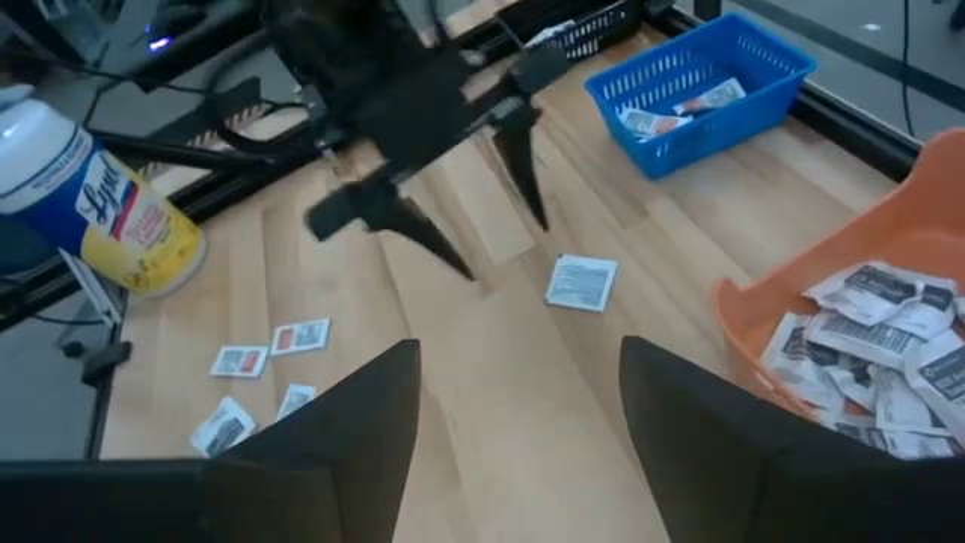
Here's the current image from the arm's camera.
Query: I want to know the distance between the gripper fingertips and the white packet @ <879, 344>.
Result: 11.0 inches.
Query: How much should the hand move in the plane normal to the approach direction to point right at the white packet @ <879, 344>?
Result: 8.7 inches right, then 3.2 inches down.
